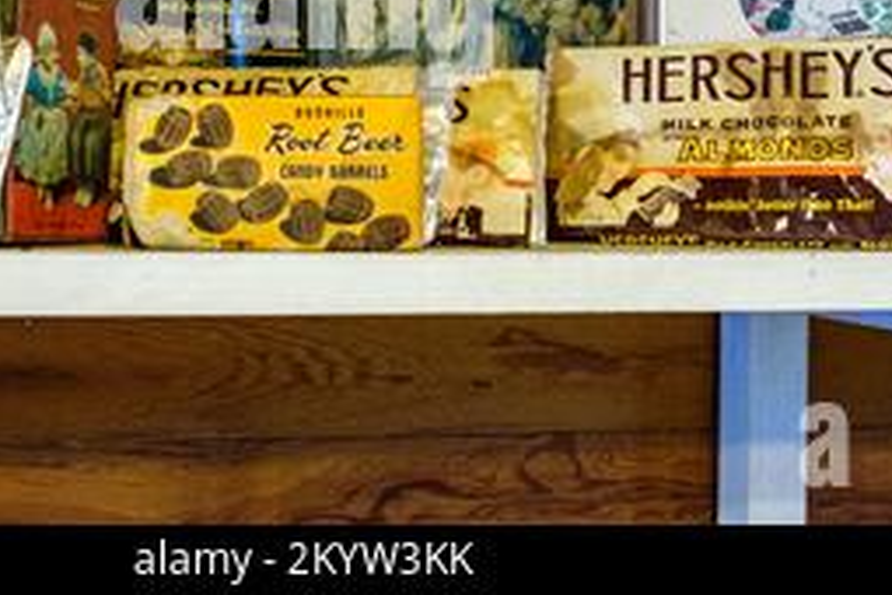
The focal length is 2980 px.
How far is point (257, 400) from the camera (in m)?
1.612
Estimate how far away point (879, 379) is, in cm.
166.6
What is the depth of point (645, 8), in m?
1.381
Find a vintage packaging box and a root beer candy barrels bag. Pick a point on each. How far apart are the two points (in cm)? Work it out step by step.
Vintage packaging box: at (795, 145), depth ≈ 126.4 cm
Root beer candy barrels bag: at (278, 159), depth ≈ 122.7 cm
Difference in the image plane ≈ 22.0 cm
Depth difference = 126.4 - 122.7 = 3.7 cm
Total distance = √(difference in the image plane² + depth difference²) = √(22.0² + 3.7²) = 22.3 cm
